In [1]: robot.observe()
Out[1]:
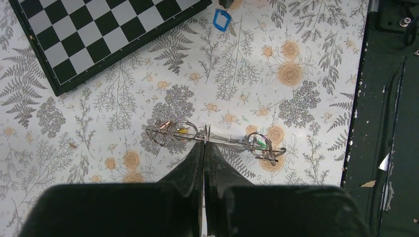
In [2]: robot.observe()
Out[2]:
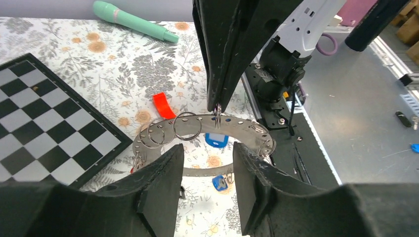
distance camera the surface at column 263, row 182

0.076 metres

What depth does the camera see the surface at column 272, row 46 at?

0.398 metres

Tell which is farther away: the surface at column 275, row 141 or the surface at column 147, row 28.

the surface at column 147, row 28

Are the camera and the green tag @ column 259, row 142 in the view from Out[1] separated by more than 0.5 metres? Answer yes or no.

no

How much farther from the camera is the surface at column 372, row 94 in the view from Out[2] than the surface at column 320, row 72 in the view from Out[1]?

0.236 metres

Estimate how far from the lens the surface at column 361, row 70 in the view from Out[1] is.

0.348 metres

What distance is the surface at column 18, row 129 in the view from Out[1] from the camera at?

0.391 metres

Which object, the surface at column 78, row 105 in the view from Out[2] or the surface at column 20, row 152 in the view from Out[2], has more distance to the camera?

the surface at column 78, row 105 in the view from Out[2]

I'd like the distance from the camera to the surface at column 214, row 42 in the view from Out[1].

0.373 metres

